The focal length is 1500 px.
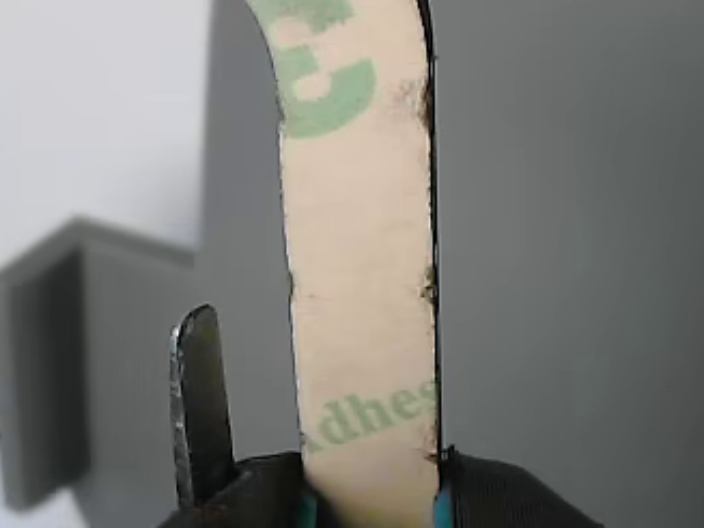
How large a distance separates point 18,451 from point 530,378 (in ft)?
0.361

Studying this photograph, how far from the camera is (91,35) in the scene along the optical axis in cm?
34.0

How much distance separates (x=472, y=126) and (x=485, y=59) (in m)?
0.012

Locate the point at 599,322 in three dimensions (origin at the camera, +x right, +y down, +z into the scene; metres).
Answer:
(0.041, 0.010, 0.248)

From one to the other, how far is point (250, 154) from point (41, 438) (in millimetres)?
82

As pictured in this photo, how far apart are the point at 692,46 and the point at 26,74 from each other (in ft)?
0.611

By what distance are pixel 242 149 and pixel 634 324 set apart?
7.6cm

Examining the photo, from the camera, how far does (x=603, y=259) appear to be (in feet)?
0.799

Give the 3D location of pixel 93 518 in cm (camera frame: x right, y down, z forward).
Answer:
(-5.9, 5.7, 32.4)

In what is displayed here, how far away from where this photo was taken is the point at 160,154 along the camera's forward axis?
344 mm

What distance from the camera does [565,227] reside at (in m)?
0.244

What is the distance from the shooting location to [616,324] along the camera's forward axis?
0.811ft

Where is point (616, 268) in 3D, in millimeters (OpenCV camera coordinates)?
(43, 1, 243)

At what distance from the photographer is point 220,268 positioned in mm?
278

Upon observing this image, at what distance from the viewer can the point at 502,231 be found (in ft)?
0.818

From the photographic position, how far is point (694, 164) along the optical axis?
231mm

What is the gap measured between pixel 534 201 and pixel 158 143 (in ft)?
0.411

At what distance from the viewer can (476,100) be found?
0.244 meters
